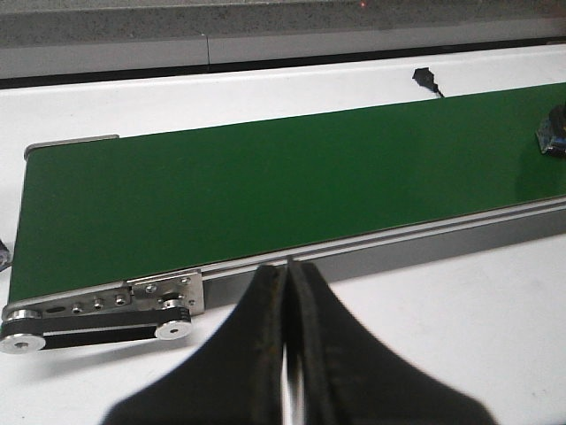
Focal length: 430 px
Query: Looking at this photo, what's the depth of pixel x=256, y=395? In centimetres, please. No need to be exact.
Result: Roughly 6 cm.
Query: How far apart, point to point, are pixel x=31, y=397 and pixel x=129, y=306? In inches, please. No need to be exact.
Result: Looks like 4 in.
